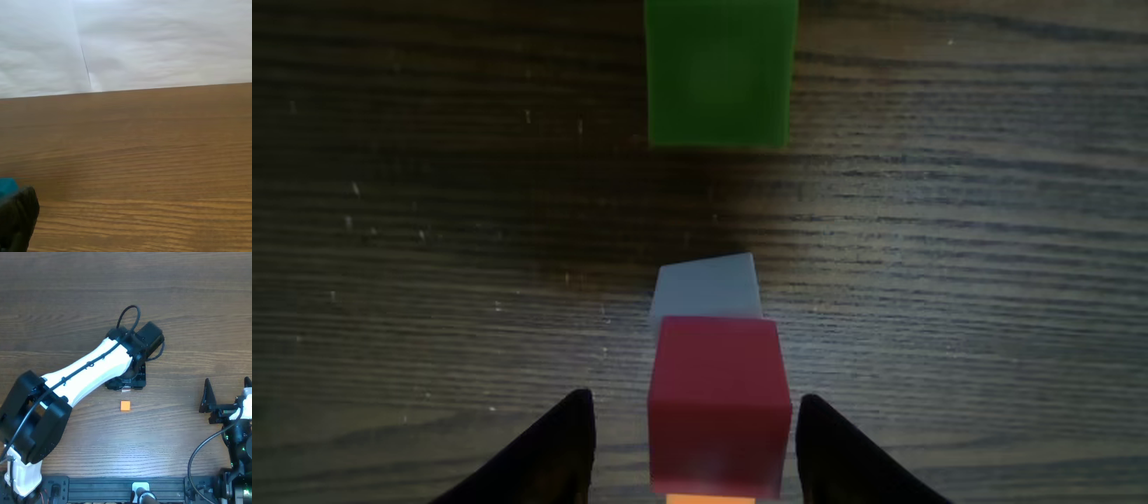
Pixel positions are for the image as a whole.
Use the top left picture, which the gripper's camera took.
In which lateral direction, left or right, does the blue cube seen at (3, 187) sit relative to the gripper?
Answer:
left
Suppose you drive the end effector forward by 27 cm. Would you still come up short of the blue cube seen at (3, 187)?
Answer:
no
